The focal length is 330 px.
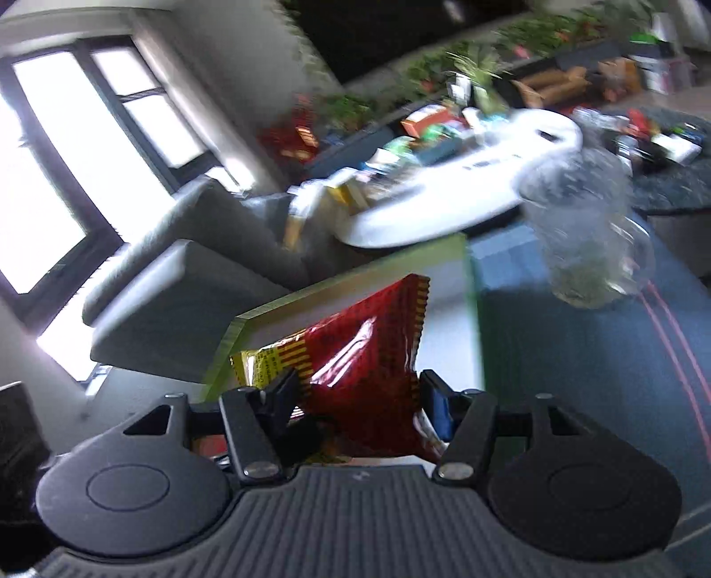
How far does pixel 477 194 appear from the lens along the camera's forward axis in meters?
0.640

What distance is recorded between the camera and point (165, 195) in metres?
1.655

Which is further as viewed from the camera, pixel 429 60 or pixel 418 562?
pixel 429 60

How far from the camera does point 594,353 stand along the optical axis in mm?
186

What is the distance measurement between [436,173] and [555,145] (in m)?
0.337

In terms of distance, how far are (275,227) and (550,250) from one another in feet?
2.279

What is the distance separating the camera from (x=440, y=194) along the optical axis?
0.728 meters

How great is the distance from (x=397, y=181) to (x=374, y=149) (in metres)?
1.365

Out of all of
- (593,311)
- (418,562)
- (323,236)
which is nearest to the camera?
(418,562)

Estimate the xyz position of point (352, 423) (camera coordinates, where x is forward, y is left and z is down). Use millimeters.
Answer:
(117, 3, 48)

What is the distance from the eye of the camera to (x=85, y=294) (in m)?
0.652

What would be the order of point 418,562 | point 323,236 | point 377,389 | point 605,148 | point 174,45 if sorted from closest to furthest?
point 418,562, point 377,389, point 605,148, point 323,236, point 174,45

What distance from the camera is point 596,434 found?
0.199ft

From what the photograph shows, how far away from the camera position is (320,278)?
812 millimetres

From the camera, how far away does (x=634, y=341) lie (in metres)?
0.169

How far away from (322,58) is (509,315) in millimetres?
2418

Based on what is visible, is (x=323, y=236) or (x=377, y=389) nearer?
(x=377, y=389)

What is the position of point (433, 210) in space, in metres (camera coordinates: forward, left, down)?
(0.688, -0.159, -0.184)

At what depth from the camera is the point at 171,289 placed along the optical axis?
48.7cm

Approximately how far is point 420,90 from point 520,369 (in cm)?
226.0

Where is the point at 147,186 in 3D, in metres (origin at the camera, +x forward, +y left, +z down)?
(1.534, 1.210, -0.624)

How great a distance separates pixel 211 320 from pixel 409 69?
2119mm

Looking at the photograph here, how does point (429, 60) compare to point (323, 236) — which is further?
point (429, 60)
